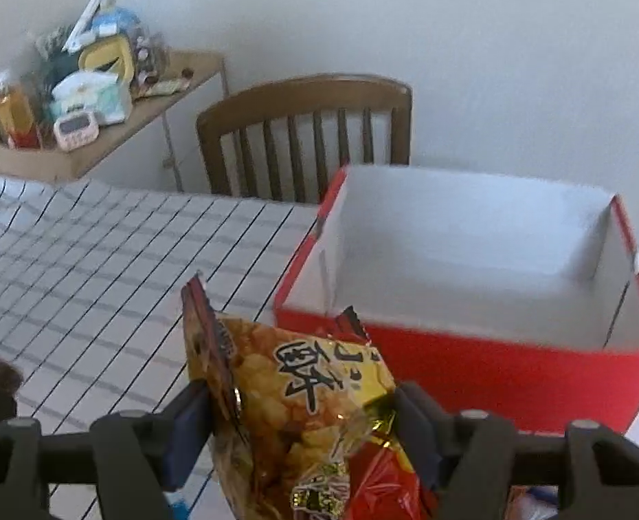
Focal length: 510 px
Which is nearer in depth, the spot at column 182, row 411 or the cluttered sideboard seen at column 129, row 123?
The spot at column 182, row 411.

Which is nearer in depth, the spot at column 44, row 322 or the red box seen at column 468, row 369?
The red box seen at column 468, row 369.

Which is nearer in depth, the wooden chair seen at column 317, row 95 or the spot at column 532, row 300?
The spot at column 532, row 300.

Which is nearer in depth, the spot at column 272, row 60 or the spot at column 106, row 276?
The spot at column 106, row 276.

